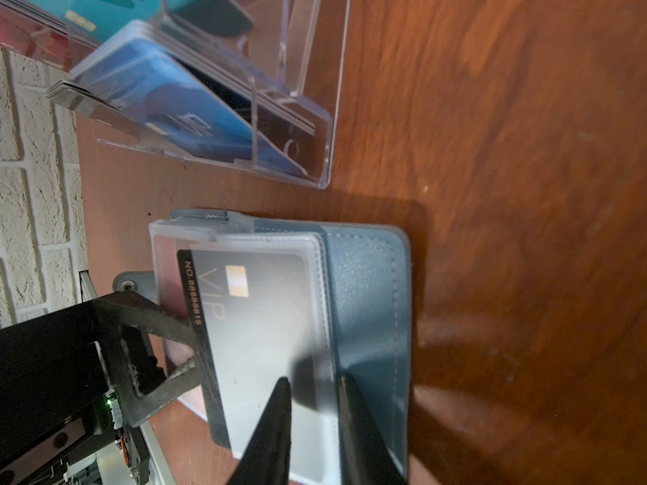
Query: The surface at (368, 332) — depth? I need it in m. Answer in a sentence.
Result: In this image, the depth of the surface at (368, 332) is roughly 0.083 m.
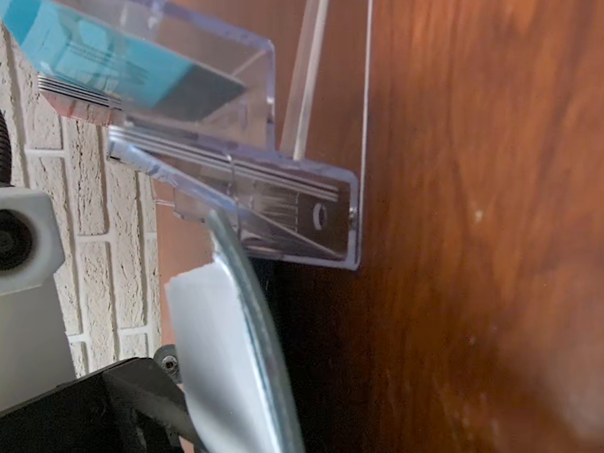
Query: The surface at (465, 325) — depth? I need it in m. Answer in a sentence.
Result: In this image, the depth of the surface at (465, 325) is roughly 0.074 m.
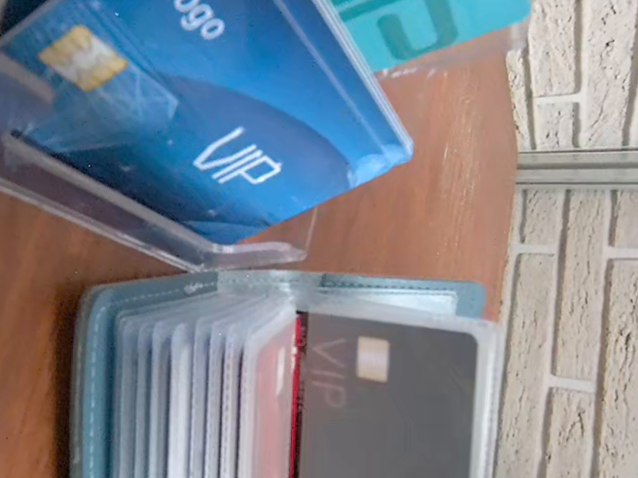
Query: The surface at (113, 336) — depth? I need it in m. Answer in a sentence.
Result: In this image, the depth of the surface at (113, 336) is roughly 0.120 m.
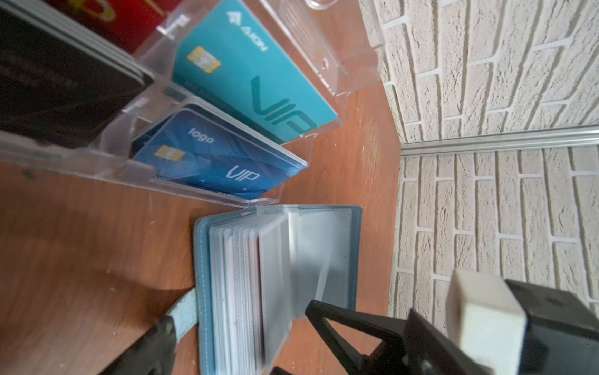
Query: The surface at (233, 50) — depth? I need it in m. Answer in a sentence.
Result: In this image, the depth of the surface at (233, 50) is roughly 0.091 m.
